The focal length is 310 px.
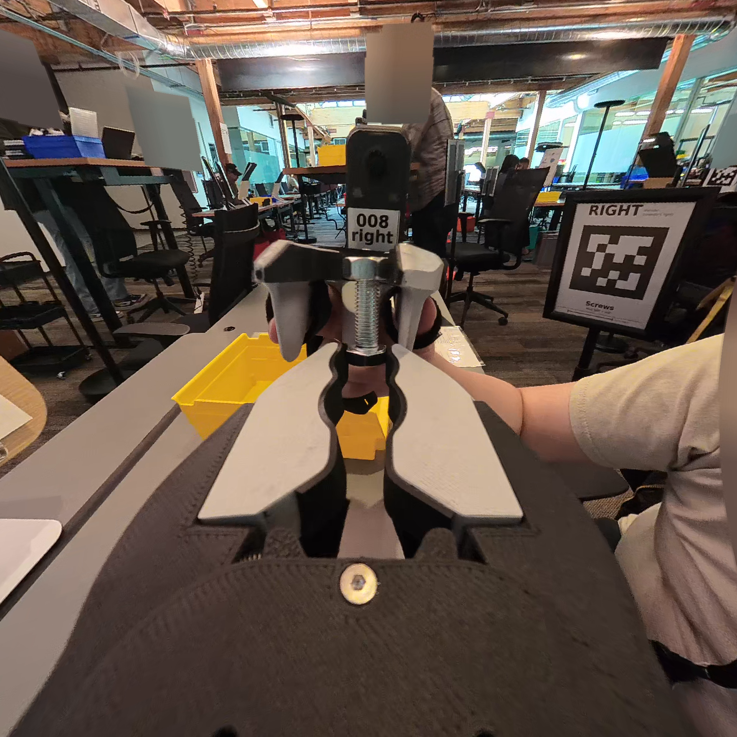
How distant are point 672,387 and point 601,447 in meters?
0.09

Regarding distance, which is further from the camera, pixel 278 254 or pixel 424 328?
pixel 424 328

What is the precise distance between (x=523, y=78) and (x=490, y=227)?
4.57 m

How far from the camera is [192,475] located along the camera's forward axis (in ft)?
0.24

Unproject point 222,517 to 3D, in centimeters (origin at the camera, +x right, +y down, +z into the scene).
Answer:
(-3.0, 3.1, 6.4)

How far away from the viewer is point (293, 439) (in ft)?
0.27

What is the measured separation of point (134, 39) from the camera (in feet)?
13.03

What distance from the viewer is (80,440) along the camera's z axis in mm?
503

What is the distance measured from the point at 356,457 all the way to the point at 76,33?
7671mm

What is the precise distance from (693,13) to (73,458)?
7.71 m

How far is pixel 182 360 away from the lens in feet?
2.39

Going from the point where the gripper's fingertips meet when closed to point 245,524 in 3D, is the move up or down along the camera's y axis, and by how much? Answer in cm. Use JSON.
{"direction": "down", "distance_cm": 4.1}

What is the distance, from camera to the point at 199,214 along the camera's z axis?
3.90 m

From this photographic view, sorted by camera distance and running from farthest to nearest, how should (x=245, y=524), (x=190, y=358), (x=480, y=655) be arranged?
(x=190, y=358), (x=245, y=524), (x=480, y=655)

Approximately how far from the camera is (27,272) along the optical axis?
5.845 feet

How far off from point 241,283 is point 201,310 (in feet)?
4.78

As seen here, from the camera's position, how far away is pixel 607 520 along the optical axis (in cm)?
50.4

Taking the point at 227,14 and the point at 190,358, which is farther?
the point at 227,14

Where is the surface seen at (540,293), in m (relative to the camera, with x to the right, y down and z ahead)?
(1.739, -0.762, 3.123)

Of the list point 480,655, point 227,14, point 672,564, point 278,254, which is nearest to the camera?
point 480,655

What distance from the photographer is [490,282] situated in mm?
3461

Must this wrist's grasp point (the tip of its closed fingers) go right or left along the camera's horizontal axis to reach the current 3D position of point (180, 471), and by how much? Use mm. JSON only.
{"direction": "left", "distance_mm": 44}

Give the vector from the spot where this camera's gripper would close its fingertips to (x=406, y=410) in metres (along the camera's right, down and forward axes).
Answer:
(0.012, 0.021, -0.053)

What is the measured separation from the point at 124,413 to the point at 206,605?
26.03 inches

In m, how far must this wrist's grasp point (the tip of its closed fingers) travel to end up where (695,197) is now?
0.79

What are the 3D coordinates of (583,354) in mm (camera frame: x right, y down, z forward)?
(590, -37, 850)

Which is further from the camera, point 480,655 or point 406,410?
point 406,410
